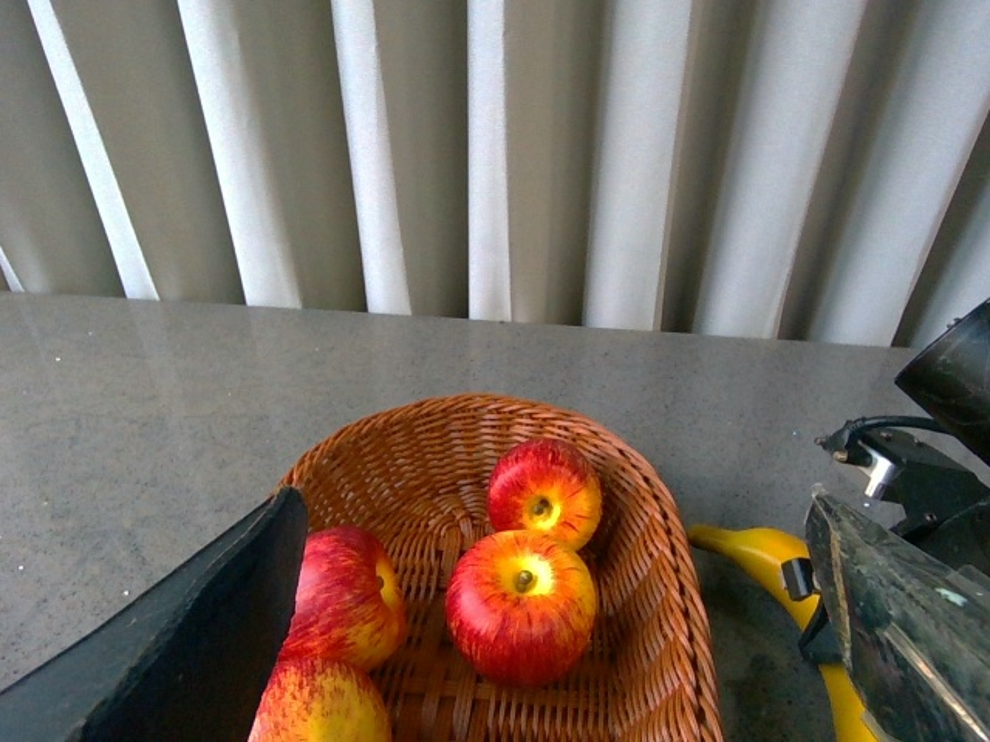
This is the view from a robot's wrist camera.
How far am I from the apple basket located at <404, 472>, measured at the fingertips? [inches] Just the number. 13.2
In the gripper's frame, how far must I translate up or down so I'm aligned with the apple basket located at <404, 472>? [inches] down: 7.8
